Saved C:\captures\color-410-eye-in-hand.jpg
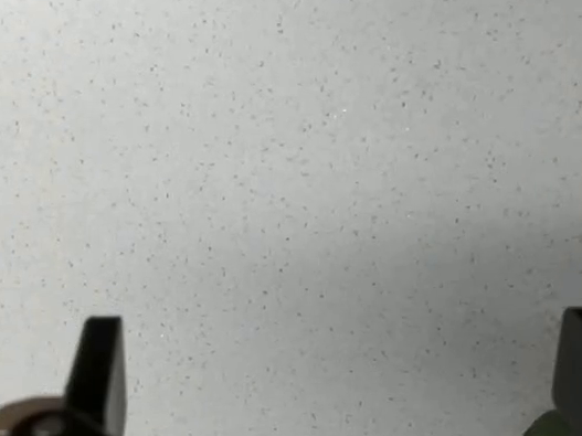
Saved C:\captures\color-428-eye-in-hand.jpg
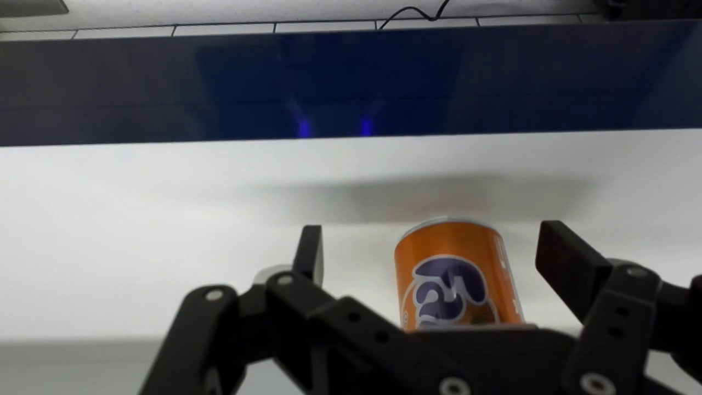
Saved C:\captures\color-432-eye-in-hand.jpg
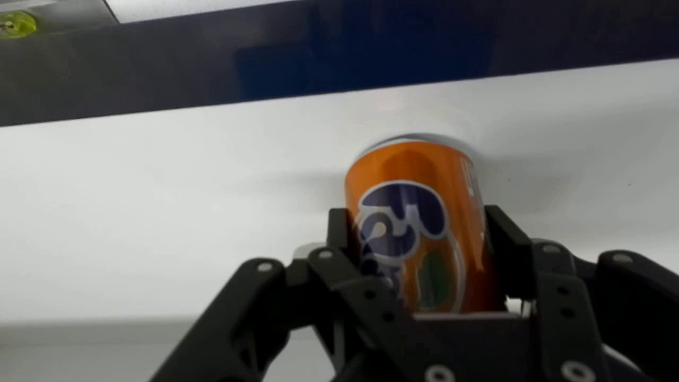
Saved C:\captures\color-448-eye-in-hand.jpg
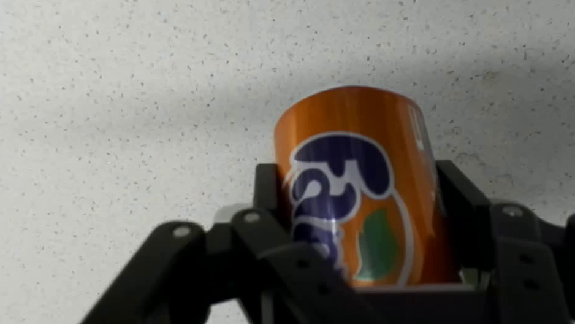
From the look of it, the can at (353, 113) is 15 centimeters from the camera.
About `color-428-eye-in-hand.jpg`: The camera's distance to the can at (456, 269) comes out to 18 centimeters.
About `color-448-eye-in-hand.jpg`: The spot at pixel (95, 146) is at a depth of 35 centimeters.
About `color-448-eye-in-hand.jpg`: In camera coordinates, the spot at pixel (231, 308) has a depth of 42 centimeters.
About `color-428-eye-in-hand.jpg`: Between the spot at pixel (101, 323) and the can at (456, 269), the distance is 28 centimeters.
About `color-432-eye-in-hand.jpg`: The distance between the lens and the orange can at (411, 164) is 15 centimeters.
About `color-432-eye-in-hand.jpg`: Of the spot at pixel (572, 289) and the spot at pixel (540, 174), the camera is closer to the spot at pixel (572, 289).
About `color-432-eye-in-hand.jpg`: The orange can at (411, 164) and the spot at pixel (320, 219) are 8 centimeters apart.
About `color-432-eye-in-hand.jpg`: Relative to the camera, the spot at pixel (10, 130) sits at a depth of 16 centimeters.
